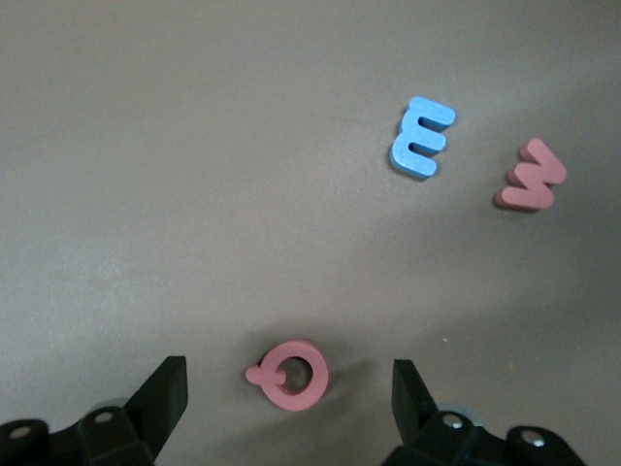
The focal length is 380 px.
Operator: Looking at this photo, what's the depth of the surface at (100, 182), in m?
Robot: 0.192
Operator: Give me the depth of the surface at (252, 408). Give it in m.
Robot: 0.185
Operator: What depth would a depth sensor at the camera report for the surface at (509, 223), in m?
Robot: 0.191
Operator: how far apart the surface at (236, 330) and the surface at (100, 182)
Give it in m.
Robot: 0.103
Operator: please estimate depth for the surface at (335, 139)
Give it in m.
Robot: 0.194
Operator: what's the real distance the surface at (335, 139) to the surface at (252, 408)
Give it in m.
Robot: 0.141
Operator: Would the surface at (379, 125) be more than 0.46 m from the camera in this shot?
Robot: No
